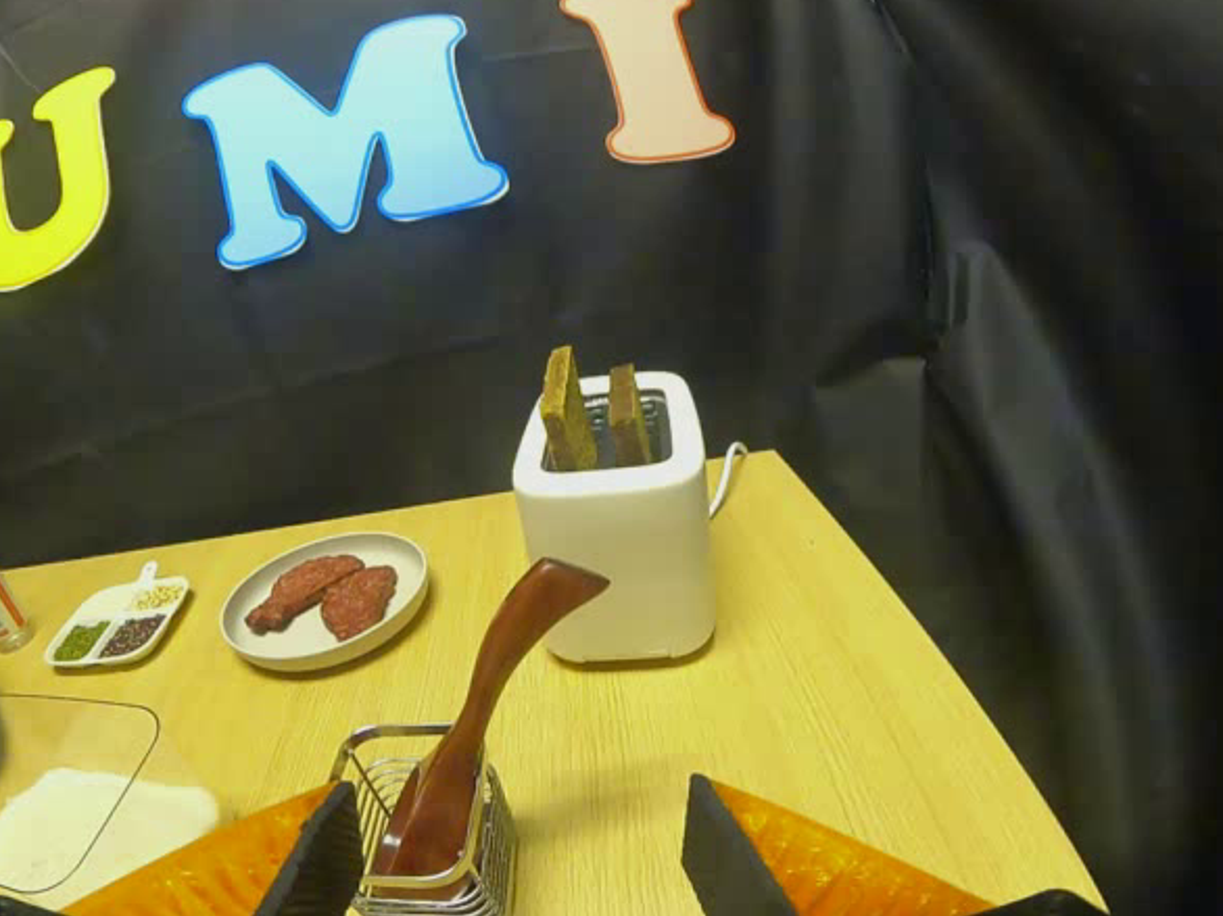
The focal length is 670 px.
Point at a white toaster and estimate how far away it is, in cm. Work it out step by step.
Location: (622, 516)
Edge pixels: (522, 525), (707, 511)
Apparent size = √((707 - 522)² + (525 - 511)²) = 186 px
Actual size ≈ 11.4 cm
Depth = focal length · actual size / apparent size = 670 · 11.4 / 186 = 41.1 cm
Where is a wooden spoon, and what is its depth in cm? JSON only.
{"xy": [418, 850], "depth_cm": 25.0}
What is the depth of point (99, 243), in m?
0.634
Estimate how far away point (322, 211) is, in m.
0.661
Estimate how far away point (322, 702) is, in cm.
46.6
